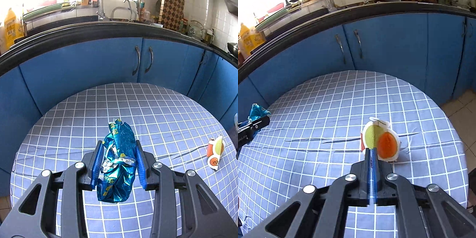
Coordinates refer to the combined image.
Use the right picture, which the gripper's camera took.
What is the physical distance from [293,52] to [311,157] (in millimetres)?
328

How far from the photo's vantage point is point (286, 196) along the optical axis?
185 mm

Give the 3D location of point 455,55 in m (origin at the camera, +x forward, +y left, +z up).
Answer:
(0.563, -0.585, 0.393)

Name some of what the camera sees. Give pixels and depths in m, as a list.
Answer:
- blue-grey cloth [319,105]: 0.314 m

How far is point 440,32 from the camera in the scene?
1.442ft

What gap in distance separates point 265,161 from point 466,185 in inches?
15.47

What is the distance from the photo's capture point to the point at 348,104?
28.8 centimetres

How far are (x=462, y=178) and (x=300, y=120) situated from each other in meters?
0.344

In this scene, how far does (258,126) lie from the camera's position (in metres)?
0.176

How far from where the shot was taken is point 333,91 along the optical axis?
33.6 centimetres

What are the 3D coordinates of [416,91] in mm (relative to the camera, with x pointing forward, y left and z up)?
(262, -127, 60)

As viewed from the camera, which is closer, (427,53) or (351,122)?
(351,122)

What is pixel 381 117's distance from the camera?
0.243m

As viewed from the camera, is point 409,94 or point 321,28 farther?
point 321,28

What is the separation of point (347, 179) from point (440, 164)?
157 millimetres

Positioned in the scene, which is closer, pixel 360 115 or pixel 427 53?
pixel 360 115

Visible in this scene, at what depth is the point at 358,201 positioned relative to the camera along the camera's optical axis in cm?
6.2

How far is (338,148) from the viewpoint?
0.225 meters
